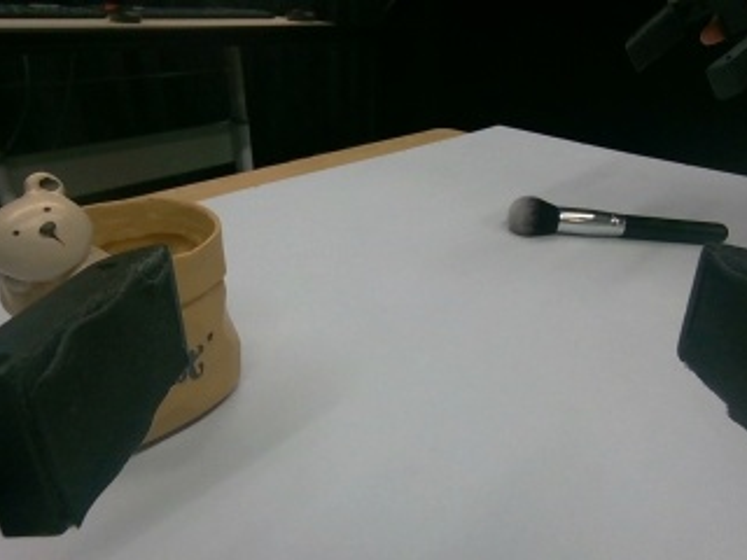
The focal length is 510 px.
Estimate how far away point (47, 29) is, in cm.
95.6
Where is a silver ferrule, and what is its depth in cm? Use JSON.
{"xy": [580, 222], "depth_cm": 38.7}
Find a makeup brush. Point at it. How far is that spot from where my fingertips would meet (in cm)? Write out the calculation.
Where the fingertips would meet: at (441, 289), depth ≈ 11.2 cm
Makeup brush: at (535, 218), depth ≈ 38.2 cm
Ahead = object depth - fingertip depth = 38.2 - 11.2 = 27.0 cm
Right of the fingertips ≈ 9.5 cm
Down from the fingertips ≈ -4.9 cm
Straight-line distance = sqrt(ahead^2 + right^2 + down^2) = sqrt(27.0^2 + 9.5^2 + (-4.9)^2) = 29.0 cm
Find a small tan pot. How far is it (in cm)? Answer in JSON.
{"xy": [136, 222], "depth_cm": 21.8}
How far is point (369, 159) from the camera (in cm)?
56.1
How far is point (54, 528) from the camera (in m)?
0.061
